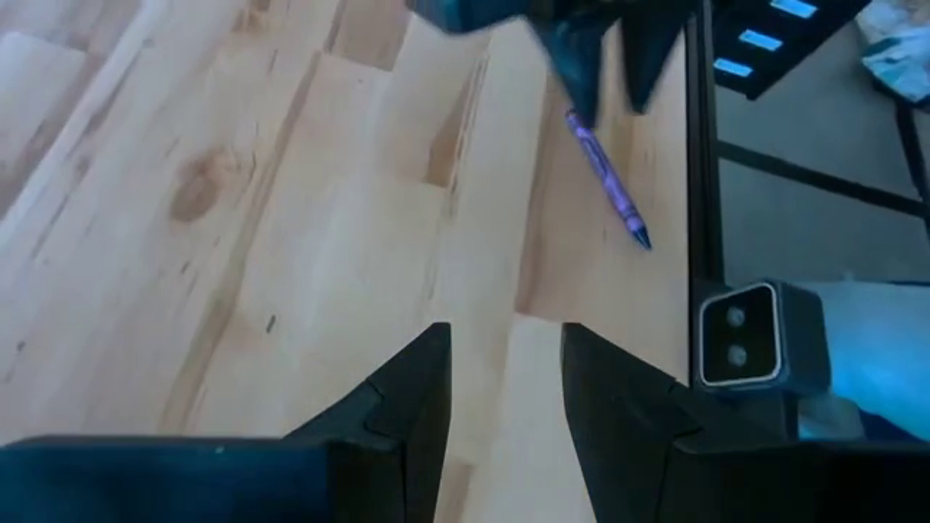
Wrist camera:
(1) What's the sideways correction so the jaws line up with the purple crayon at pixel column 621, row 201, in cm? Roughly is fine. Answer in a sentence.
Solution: I need to move sideways to line up with the purple crayon at pixel column 621, row 201, and the move is 7 cm right.
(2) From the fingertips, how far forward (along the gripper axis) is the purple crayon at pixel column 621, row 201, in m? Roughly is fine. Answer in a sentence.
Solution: The along-axis distance from the fingertips to the purple crayon at pixel column 621, row 201 works out to 0.16 m.
